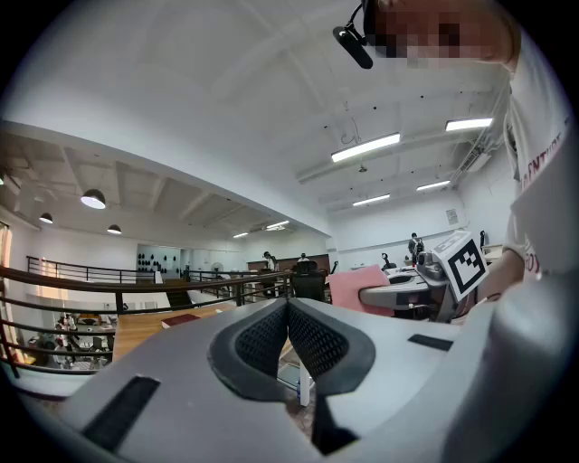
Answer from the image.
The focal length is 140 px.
Prompt: If I'm looking through this camera, how far away is point (265, 148) in metres?
Response: 2.49 meters

Prompt: What is the distance between the camera and point (392, 249) in metres?
Response: 4.33 meters

Prompt: Would you say point (214, 143) or point (338, 253) is farther from the camera?
Response: point (338, 253)

